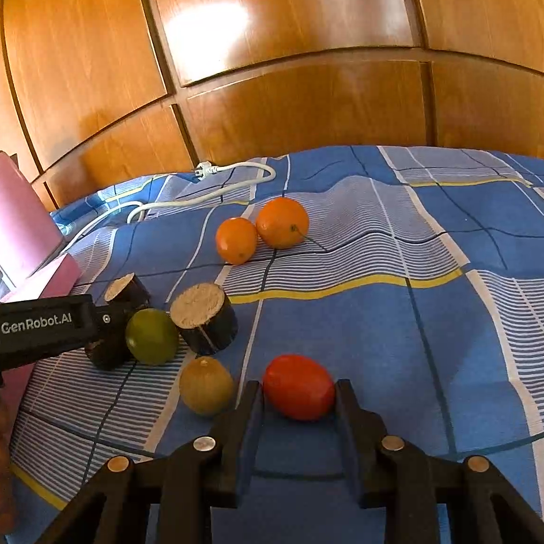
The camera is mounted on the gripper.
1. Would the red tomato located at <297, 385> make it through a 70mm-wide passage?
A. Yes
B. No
A
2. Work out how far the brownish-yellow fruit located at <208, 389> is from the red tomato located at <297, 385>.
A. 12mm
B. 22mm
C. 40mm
C
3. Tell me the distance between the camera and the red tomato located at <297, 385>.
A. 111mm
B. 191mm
A
